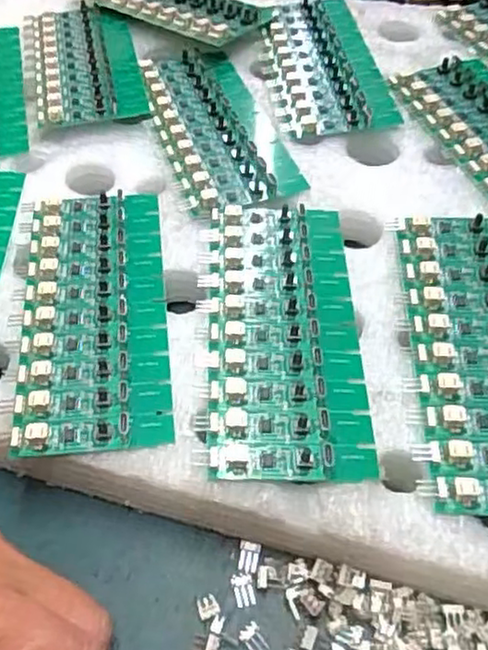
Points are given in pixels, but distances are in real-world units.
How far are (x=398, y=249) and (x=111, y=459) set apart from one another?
159 mm

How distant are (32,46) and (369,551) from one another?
1.172ft

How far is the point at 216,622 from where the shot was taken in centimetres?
24.8

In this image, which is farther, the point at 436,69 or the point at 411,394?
the point at 436,69

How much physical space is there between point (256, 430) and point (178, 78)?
0.238 meters

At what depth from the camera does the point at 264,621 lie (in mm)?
253

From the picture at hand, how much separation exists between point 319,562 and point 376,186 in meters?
0.186

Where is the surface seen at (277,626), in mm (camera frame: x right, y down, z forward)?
(11, 108, 251)

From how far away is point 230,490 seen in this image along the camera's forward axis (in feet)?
0.810

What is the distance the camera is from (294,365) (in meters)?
0.275

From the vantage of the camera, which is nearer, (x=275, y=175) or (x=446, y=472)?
(x=446, y=472)

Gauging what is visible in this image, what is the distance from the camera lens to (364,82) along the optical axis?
39.0 cm

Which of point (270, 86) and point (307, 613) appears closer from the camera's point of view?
point (307, 613)

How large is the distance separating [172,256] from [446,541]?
0.166m

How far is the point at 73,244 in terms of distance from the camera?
12.33 inches

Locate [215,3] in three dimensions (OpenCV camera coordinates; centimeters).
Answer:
(-1.9, -21.3, 42.9)

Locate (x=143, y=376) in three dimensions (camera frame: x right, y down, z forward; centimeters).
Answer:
(-4.2, 2.0, 27.3)

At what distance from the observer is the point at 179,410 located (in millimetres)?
266

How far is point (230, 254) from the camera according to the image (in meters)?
0.307

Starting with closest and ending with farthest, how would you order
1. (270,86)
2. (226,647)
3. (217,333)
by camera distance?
(226,647), (217,333), (270,86)

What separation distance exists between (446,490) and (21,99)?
309 millimetres

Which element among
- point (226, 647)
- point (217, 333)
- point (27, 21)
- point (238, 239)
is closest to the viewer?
point (226, 647)

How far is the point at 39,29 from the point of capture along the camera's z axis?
0.429 metres
